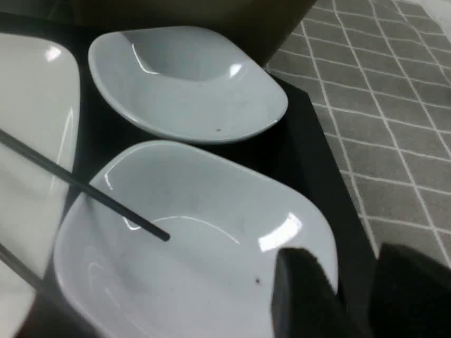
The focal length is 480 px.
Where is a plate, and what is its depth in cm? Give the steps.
Position in the image: (182, 288)
Edges: (57, 239), (333, 239)
Span in pixels = 333 - 57 = 276 px
Real span ≈ 14.1 cm
Distance from the camera = focal length * real span / span in pixels = 480 * 14.1 / 276 = 24.5 cm
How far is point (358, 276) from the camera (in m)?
0.236
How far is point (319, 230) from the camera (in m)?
0.257
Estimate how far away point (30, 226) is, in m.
0.232
